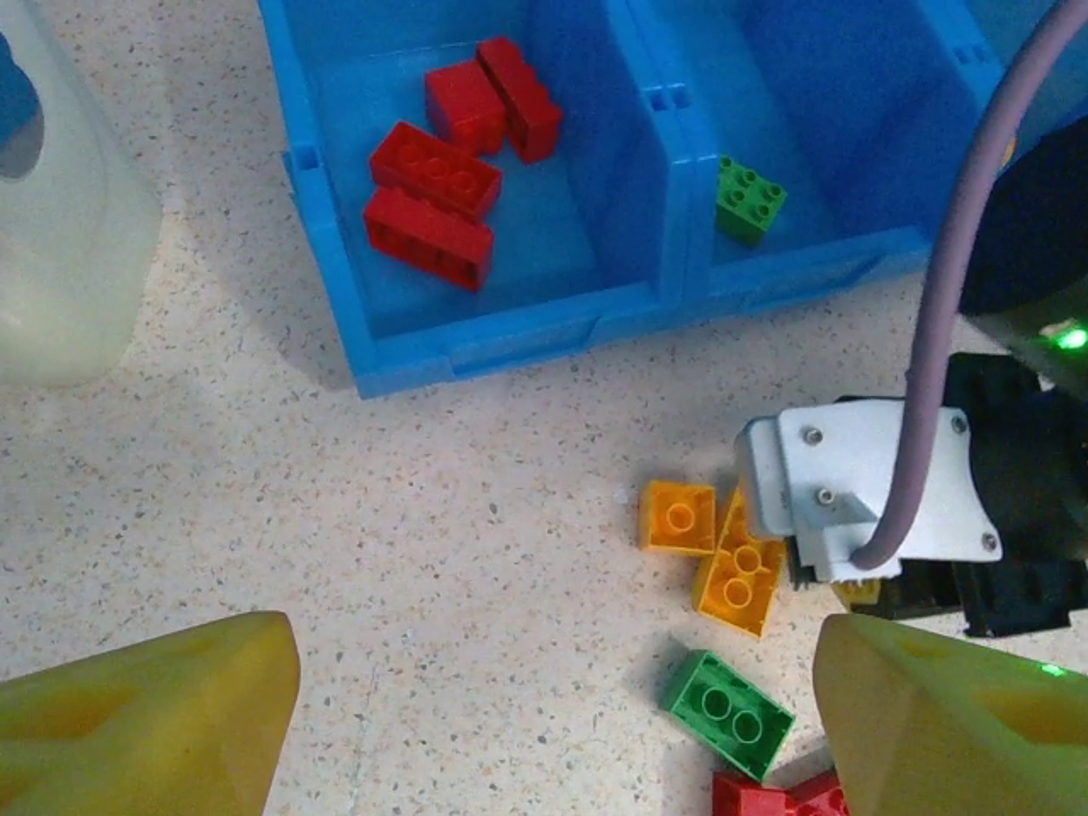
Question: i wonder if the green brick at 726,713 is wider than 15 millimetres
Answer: Yes

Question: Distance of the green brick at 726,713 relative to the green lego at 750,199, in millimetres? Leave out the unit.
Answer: 265

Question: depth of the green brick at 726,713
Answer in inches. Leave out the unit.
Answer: 11

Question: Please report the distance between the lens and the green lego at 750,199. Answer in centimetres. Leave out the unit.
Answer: 37

